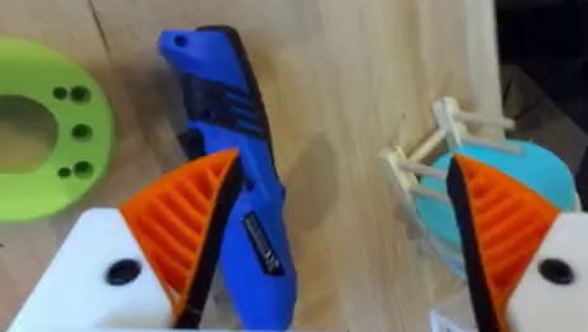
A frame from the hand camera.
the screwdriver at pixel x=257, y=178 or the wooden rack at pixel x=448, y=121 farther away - the wooden rack
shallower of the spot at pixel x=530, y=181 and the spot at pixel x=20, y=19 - the spot at pixel x=20, y=19
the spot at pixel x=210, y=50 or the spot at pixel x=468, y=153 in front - the spot at pixel x=210, y=50
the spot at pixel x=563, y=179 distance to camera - 32.4 centimetres
